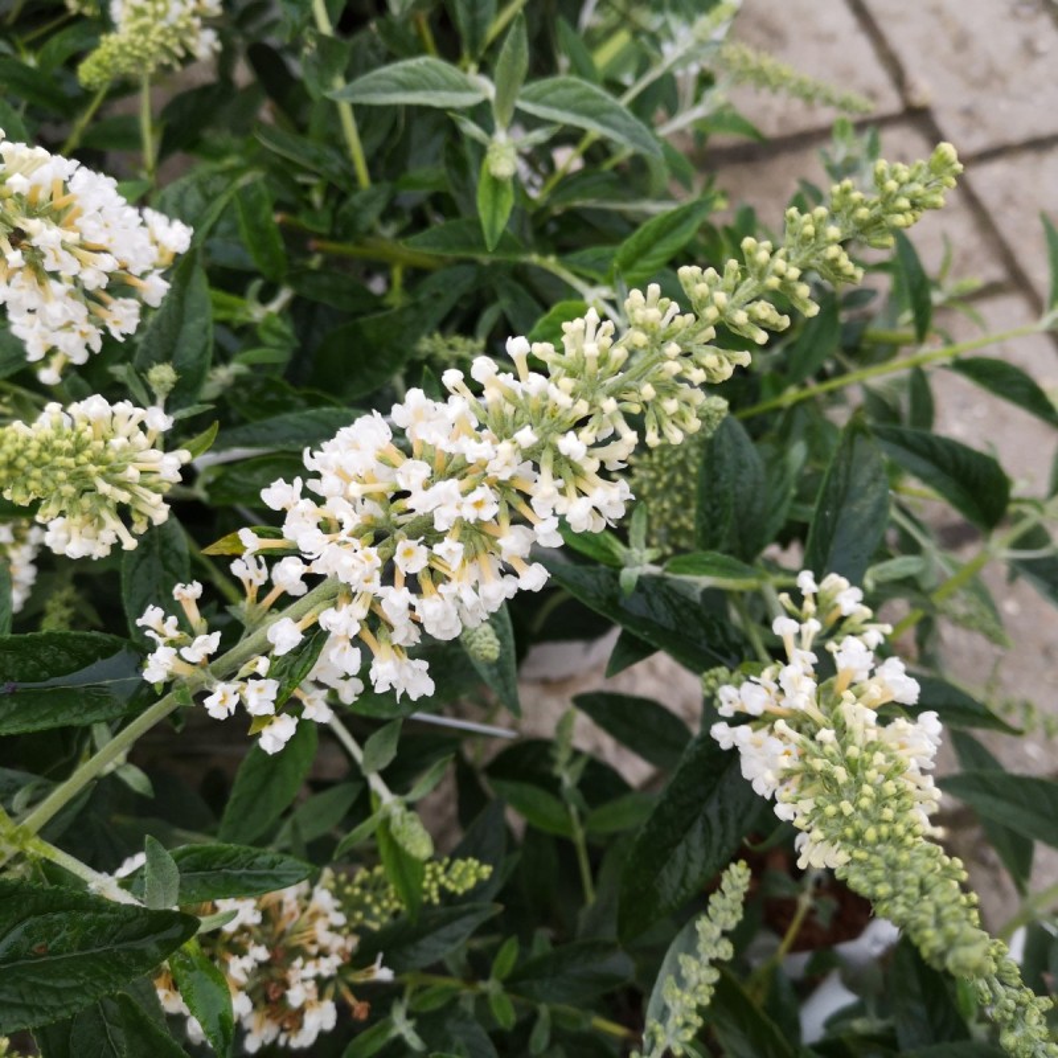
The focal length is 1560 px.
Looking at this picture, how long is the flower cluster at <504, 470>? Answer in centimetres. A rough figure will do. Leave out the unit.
16
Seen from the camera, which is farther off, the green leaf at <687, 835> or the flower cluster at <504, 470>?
green leaf
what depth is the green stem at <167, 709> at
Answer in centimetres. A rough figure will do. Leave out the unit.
30
